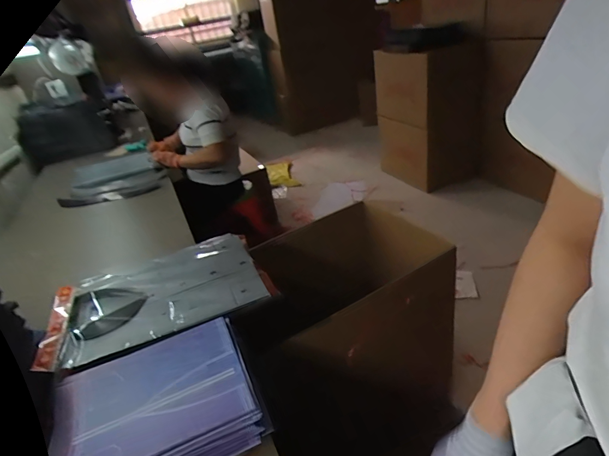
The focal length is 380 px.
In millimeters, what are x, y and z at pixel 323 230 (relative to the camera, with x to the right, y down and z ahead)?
(65, 8, 1261)

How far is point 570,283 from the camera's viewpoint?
1.159ft

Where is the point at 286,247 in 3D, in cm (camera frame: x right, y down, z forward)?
(-5.7, 6.4, 121.5)

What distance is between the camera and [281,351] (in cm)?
80.9

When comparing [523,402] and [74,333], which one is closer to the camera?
[523,402]

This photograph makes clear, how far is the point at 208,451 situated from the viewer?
49.7cm

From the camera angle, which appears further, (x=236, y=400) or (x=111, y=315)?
(x=111, y=315)

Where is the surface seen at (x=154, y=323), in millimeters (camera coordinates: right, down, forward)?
(-297, 189, 744)

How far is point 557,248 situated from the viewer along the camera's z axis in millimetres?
361

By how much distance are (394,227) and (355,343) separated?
2.029 feet

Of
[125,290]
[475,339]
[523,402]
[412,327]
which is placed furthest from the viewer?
[475,339]

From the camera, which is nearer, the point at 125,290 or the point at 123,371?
the point at 123,371

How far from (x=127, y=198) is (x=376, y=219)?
3.592 feet

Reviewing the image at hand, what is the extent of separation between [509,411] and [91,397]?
59.9cm

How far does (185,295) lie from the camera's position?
0.81 metres

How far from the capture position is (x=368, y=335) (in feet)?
2.97

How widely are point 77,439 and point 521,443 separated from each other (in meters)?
0.57

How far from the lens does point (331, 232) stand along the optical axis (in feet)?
4.19

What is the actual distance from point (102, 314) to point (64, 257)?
116.3 centimetres

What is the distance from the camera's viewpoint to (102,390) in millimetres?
613

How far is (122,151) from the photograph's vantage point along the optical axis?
2.56 meters

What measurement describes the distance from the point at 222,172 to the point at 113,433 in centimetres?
159.4

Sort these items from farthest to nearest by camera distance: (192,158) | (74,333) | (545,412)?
(192,158), (74,333), (545,412)
